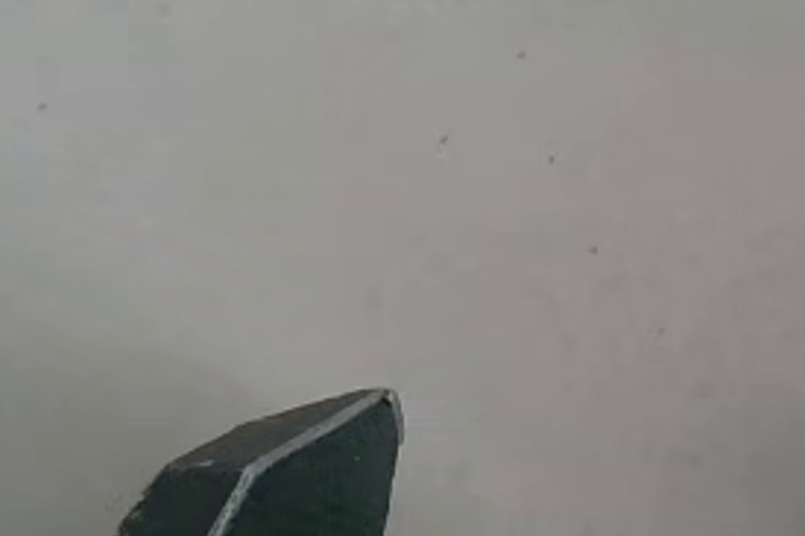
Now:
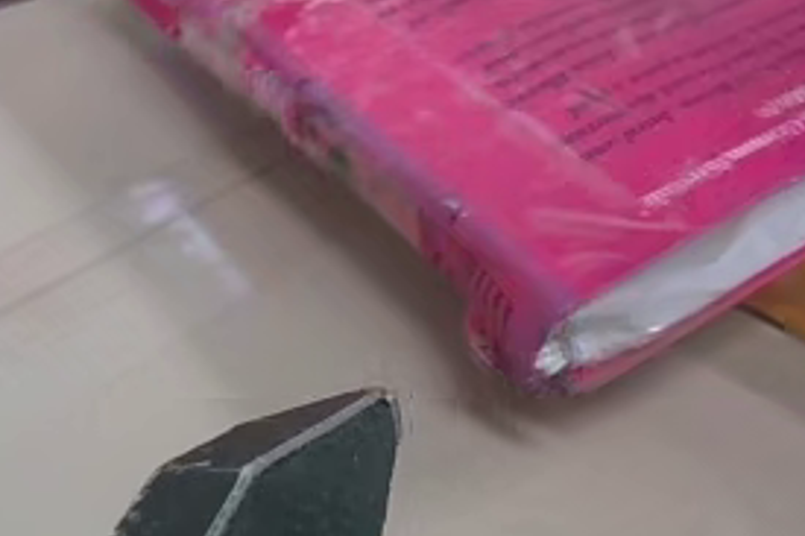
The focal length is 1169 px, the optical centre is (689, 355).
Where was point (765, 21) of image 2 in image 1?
out of view
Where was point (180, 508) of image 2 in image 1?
on the gripper
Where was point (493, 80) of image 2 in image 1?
out of view
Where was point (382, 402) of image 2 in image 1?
on the gripper
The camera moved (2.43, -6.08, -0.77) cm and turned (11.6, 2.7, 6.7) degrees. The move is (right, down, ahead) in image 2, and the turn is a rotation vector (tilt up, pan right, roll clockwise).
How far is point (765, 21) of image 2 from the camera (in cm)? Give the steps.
Same point in image 1: out of view, so can't triangulate
Depth by eye ≈ 29.3 cm
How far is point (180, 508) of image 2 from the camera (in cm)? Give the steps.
Same point in image 1: it moves with the camera, so can't triangulate
Depth by eye ≈ 7.0 cm
